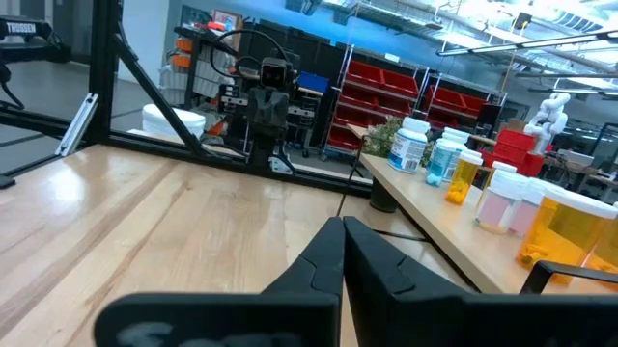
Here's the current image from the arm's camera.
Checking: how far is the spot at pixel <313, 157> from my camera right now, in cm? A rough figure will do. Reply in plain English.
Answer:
The distance between the lens and the spot at pixel <313, 157> is 443 centimeters.
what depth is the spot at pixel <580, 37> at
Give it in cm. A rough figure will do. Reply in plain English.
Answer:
The distance between the lens and the spot at pixel <580, 37> is 425 centimeters.
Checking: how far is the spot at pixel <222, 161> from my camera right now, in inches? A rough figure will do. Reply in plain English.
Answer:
In this image, the depth of the spot at pixel <222, 161> is roughly 29 inches.
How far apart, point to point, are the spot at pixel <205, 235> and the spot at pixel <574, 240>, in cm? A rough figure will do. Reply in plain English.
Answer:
A straight line from the spot at pixel <205, 235> to the spot at pixel <574, 240> would be 41 centimeters long.
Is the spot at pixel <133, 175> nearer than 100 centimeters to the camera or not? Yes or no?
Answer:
yes
